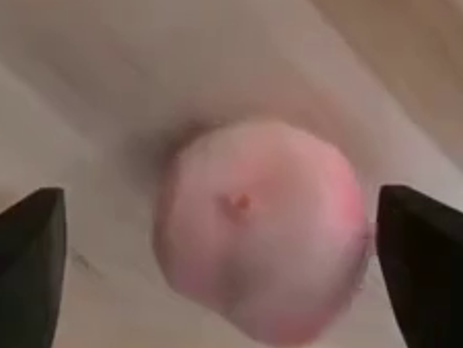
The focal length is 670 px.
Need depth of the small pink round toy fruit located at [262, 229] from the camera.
90 mm
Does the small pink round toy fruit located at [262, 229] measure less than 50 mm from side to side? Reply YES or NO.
YES
